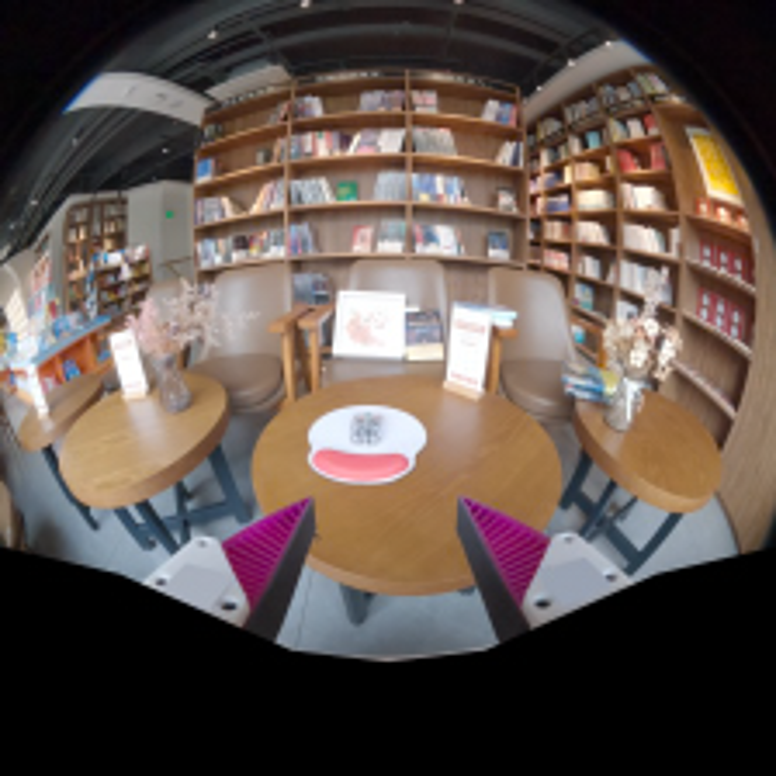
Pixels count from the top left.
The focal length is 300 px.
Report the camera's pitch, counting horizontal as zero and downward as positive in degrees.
27 deg
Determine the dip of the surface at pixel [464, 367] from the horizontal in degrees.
90 deg
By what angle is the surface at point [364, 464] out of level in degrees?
4 deg
